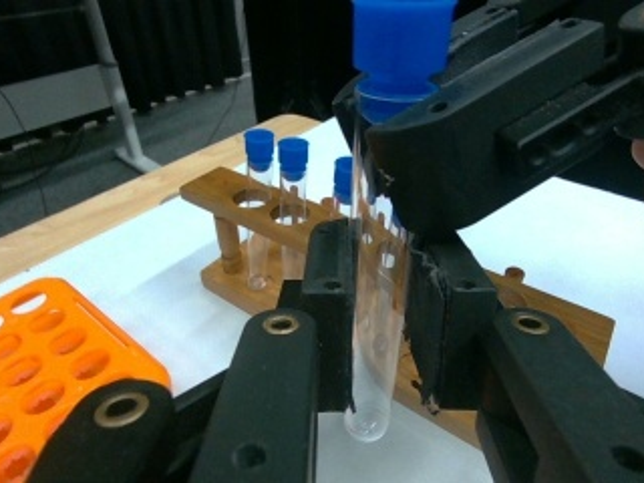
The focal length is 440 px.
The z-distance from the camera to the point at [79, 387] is 20.4 centimeters.
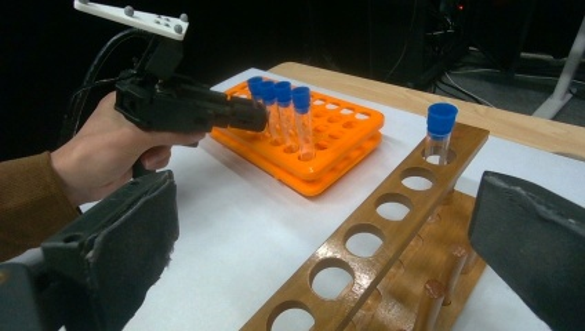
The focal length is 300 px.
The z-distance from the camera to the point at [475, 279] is 20.8 centimeters.
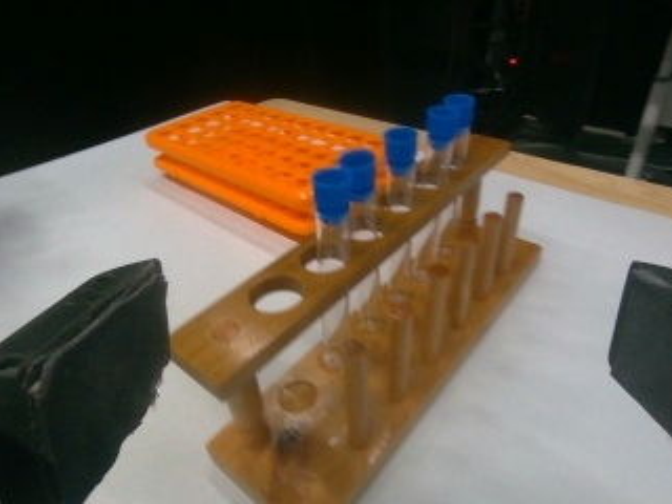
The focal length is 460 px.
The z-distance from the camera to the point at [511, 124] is 206.4 centimeters.
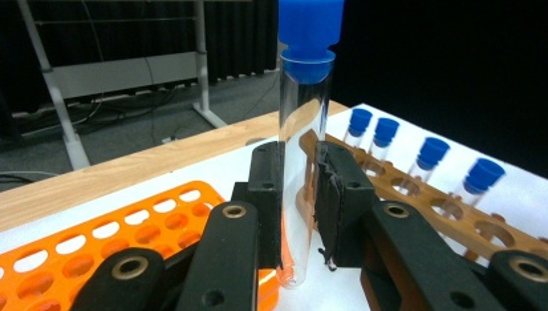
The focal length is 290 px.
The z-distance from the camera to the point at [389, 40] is 107.2 centimeters.
